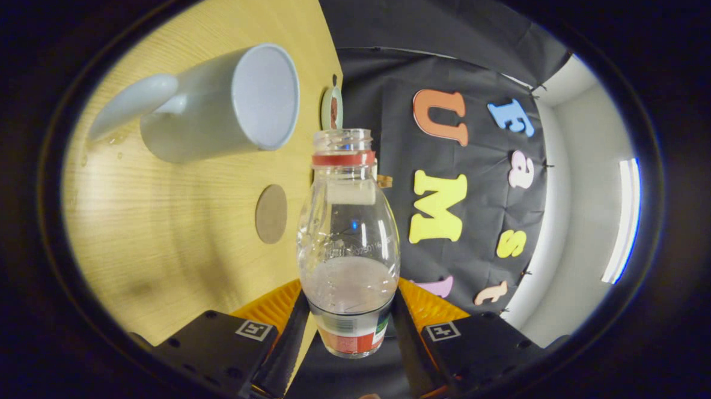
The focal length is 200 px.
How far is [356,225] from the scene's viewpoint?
0.310 ft

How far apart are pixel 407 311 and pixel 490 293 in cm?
132.8

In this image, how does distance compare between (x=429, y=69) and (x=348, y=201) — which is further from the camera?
(x=429, y=69)

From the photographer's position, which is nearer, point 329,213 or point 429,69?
point 329,213

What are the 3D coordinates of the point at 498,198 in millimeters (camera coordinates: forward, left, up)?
(869, -779, 8)

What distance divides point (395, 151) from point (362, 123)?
0.200 metres

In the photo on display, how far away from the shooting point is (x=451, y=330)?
2.44 inches

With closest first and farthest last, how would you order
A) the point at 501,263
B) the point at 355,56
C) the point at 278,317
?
the point at 278,317
the point at 355,56
the point at 501,263

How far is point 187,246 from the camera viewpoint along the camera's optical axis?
15.0cm

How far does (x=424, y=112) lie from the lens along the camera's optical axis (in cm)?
81.4

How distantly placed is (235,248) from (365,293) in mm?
229

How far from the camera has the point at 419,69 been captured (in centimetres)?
78.9

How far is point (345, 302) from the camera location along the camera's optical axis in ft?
0.310

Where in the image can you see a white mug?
(230, 102)

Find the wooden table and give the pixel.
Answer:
(158, 231)

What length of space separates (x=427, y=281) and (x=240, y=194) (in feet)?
3.090

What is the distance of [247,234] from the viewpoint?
10.58 inches

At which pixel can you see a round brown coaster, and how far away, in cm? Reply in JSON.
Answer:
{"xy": [270, 213], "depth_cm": 33.2}

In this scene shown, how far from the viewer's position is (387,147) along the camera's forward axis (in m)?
0.815

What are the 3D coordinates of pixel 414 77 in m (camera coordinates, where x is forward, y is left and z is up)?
(0.796, -0.309, 0.727)

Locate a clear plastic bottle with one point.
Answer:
[347,243]
